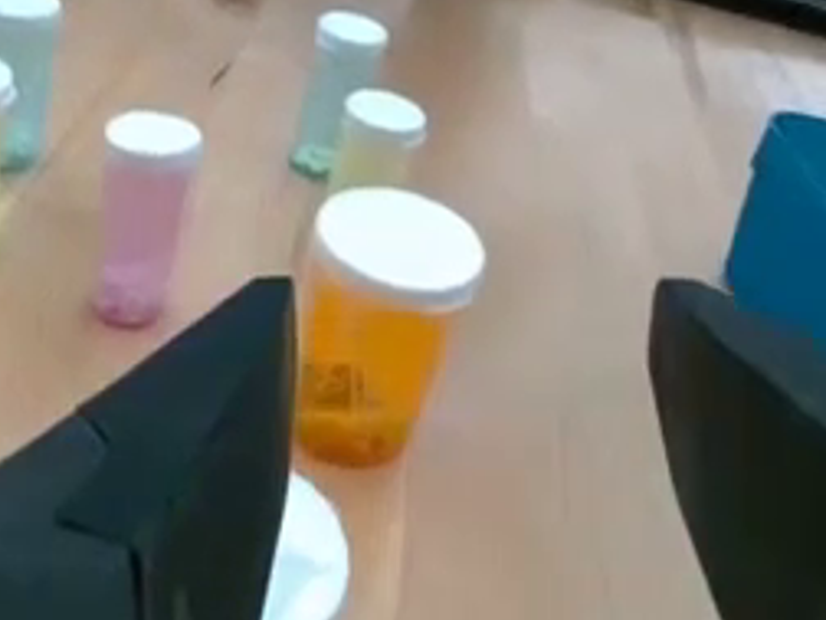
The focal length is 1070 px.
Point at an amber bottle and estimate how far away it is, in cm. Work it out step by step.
Position in the image: (385, 329)
Opposite edges: (314, 457), (419, 195)
Span in pixels = sqrt((419 - 314)^2 + (457 - 195)^2) = 282 px
Actual span ≈ 7.8 cm
Depth = focal length * actual span / span in pixels = 1070 * 7.8 / 282 = 29.6 cm
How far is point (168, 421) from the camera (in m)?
0.076
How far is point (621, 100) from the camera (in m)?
0.567
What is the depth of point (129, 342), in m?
0.318
